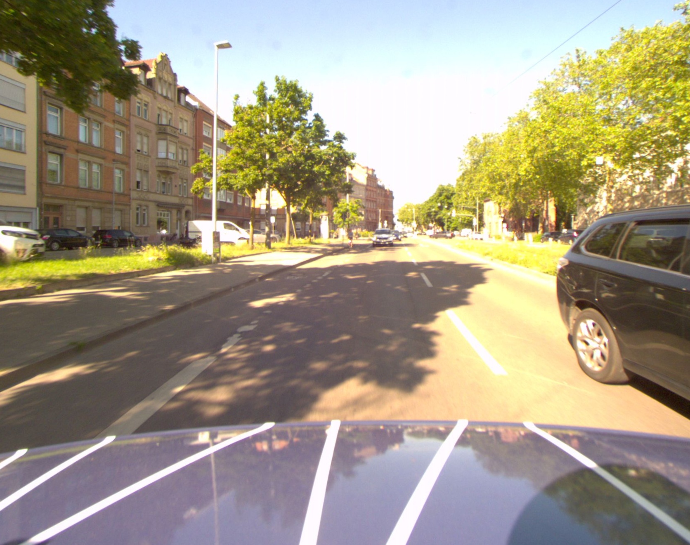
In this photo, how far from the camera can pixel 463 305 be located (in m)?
8.58

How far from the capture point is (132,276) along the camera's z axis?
33.6ft

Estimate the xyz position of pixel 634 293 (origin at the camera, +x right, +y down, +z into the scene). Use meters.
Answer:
(2.39, 0.16, 3.22)

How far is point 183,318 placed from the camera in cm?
742

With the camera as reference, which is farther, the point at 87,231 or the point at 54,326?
the point at 87,231

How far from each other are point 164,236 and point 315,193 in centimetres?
1909

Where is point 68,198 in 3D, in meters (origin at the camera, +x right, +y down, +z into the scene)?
(-20.86, -5.55, 27.27)

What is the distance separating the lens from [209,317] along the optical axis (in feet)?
24.7

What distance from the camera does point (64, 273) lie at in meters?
9.91

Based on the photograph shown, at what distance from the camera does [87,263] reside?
1203 cm

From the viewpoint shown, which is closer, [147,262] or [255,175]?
[147,262]

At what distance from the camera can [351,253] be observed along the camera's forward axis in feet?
91.1

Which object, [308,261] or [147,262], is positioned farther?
[308,261]

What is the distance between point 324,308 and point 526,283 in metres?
7.09

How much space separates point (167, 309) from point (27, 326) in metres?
2.23

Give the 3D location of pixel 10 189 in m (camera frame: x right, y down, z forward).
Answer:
(-21.45, -5.29, 23.09)

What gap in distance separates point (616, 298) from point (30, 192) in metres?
32.2

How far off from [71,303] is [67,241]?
65.6 feet

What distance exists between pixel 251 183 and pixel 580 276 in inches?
624

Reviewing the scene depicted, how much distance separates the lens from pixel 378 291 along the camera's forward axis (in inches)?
421

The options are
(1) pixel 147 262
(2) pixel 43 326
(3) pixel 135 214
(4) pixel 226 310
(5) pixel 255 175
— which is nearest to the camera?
(2) pixel 43 326

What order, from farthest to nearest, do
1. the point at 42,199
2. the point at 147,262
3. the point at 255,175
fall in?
the point at 42,199
the point at 255,175
the point at 147,262

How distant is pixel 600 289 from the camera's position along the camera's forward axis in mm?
3680
